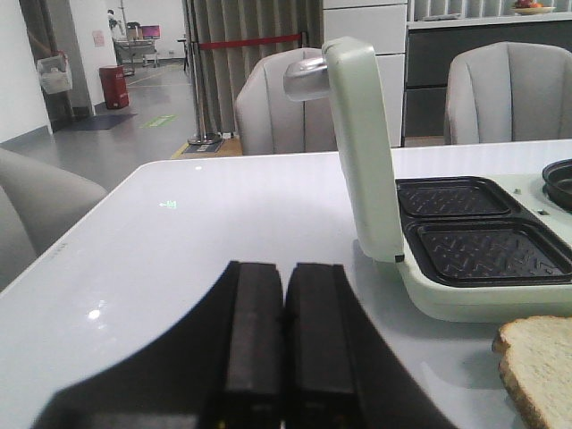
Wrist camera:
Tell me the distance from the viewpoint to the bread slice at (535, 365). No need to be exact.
30 cm.
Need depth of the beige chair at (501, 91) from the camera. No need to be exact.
127 cm.
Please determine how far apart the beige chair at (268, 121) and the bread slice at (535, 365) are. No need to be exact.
138 cm.
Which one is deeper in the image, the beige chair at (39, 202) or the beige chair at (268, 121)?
The beige chair at (268, 121).
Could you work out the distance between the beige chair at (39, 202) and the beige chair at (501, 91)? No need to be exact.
120 cm.
